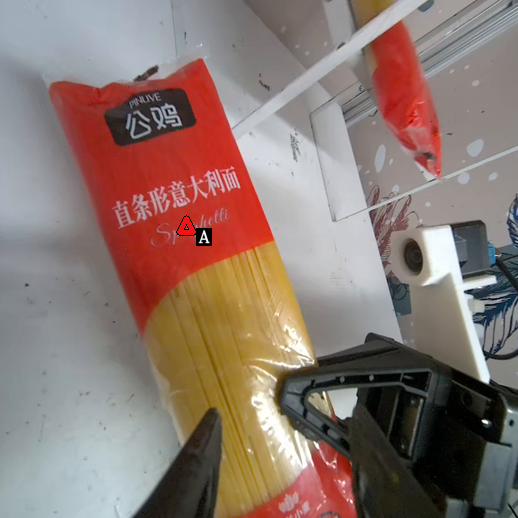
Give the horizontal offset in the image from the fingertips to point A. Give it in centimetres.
Roughly 4.8 cm to the left for point A.

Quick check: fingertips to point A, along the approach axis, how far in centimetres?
Around 7.7 cm forward.

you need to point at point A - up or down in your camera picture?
Go up to aim at point A.

